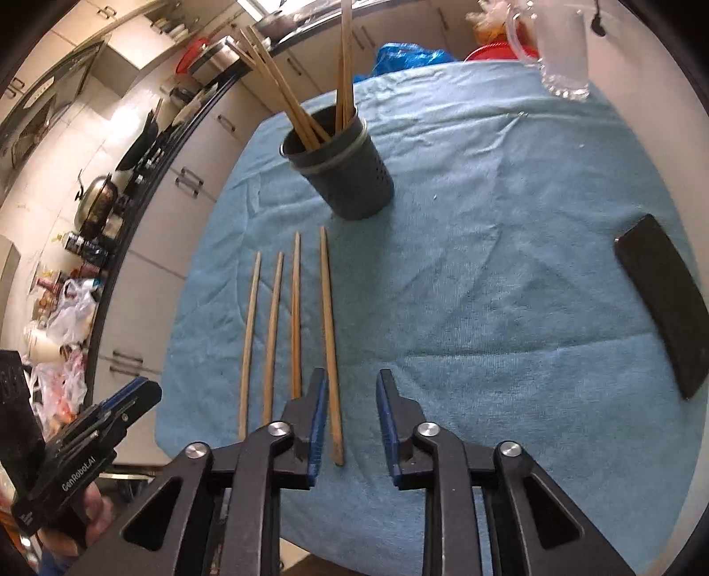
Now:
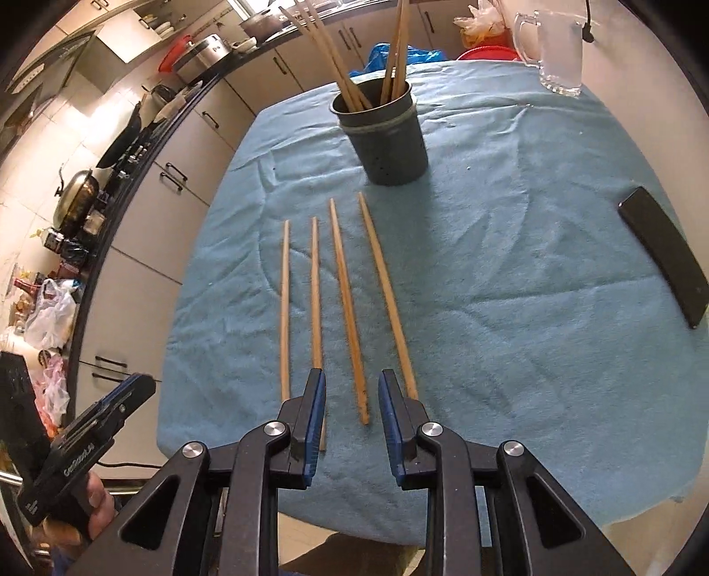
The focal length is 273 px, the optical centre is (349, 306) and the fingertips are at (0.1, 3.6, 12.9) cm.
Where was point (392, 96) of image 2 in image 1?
[342, 128]
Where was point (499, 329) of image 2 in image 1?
[429, 388]
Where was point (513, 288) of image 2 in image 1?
[455, 344]
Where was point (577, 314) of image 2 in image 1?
[526, 381]
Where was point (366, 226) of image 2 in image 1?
[321, 265]
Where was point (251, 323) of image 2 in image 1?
[224, 348]
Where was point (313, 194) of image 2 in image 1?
[285, 225]
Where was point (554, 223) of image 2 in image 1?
[522, 266]
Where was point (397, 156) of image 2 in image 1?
[351, 191]
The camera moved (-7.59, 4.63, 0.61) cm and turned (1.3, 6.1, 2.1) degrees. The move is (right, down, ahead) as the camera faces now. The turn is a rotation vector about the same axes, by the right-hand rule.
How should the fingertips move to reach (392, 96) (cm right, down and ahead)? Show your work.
In image 1: (342, 128)
Lens distortion: too large to triangulate
Depth ≈ 20.5 cm
Right of the camera ≈ 4.2 cm
Down from the camera ≈ -20.4 cm
Offset = (right, down, depth) - fingertips = (4.2, -20.4, 20.5) - (0.1, 3.6, 12.9) = (4.1, -24.0, 7.6) cm
Between the fingers? no
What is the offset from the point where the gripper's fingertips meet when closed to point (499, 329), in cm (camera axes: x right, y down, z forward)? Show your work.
In image 1: (429, 388)
Lens distortion: too large to triangulate
Depth ≈ 19.1 cm
Right of the camera ≈ 11.8 cm
Down from the camera ≈ 1.8 cm
Offset = (right, down, depth) - fingertips = (11.8, 1.8, 19.1) - (0.1, 3.6, 12.9) = (11.7, -1.8, 6.2) cm
Between the fingers? no
